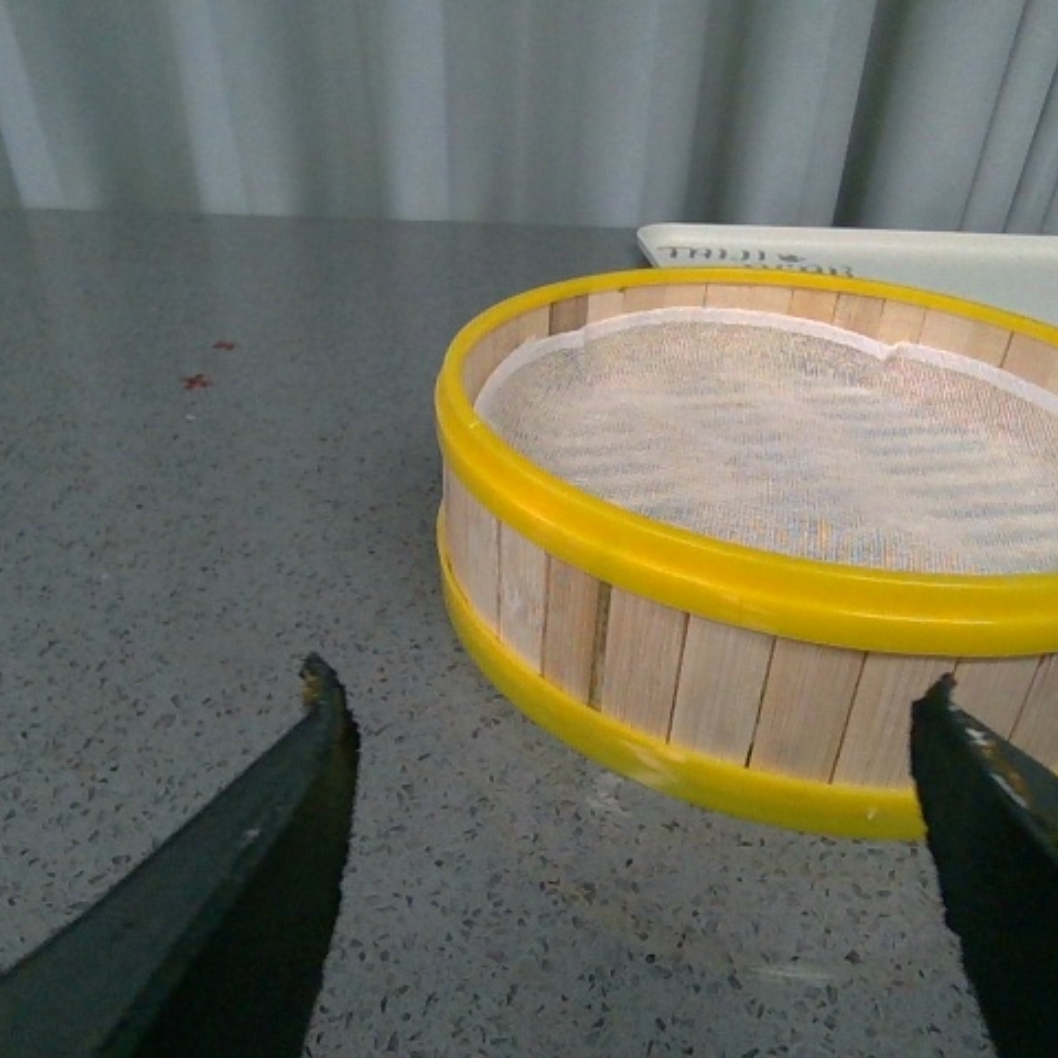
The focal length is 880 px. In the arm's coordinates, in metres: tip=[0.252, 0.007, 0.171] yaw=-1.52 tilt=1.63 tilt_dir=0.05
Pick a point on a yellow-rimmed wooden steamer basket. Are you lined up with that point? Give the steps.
Yellow-rimmed wooden steamer basket: pixel (737, 677)
Going straight down, the gripper lands: below the picture
Gap right in the picture ≈ 0.032 m
Gap up in the picture ≈ 0.068 m
Picture right, in the arm's axes = (cos(yaw), sin(yaw)) = (cos(-1.52), sin(-1.52)) = (0.051, -0.999)
Picture up, in the arm's axes = (-sin(yaw), cos(yaw)) = (0.999, 0.051)
Move = gap right × picture right + gap up × picture up = 0.032 × (0.051, -0.999) + 0.068 × (0.999, 0.051) = (0.070, -0.029) m
New position = tip + move = (0.252, 0.007) + (0.070, -0.029) = (0.322, -0.022) m
Distance to move = √(0.070² + (-0.029)²) = 0.076 m
Lined up (within 0.02 m)? 0.076 ≥ 0.02, so no
